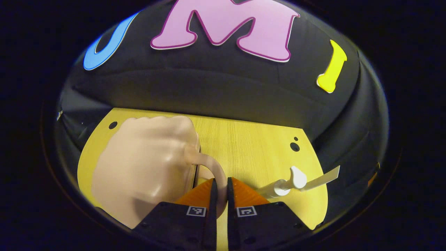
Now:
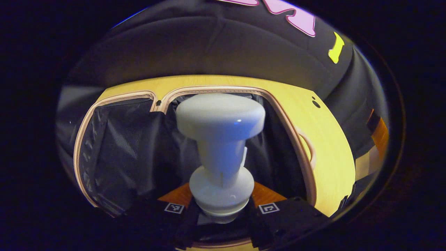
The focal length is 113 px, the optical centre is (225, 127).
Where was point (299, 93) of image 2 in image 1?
[275, 136]
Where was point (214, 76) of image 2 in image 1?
[187, 115]
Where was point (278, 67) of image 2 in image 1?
[245, 108]
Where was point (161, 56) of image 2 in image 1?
[147, 97]
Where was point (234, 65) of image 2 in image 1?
[201, 107]
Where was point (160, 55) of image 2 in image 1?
[146, 96]
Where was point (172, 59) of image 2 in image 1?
[154, 100]
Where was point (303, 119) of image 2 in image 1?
[259, 162]
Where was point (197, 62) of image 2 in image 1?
[172, 104]
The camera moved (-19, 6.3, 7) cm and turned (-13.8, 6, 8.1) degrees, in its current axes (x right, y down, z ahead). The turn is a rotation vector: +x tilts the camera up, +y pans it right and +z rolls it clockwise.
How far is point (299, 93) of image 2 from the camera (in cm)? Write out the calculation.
In image 1: (275, 136)
Lens distortion: too large to triangulate
Estimated depth ≈ 43.6 cm
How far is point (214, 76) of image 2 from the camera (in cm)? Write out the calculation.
In image 1: (187, 115)
Lens distortion: too large to triangulate
Estimated depth ≈ 36.3 cm
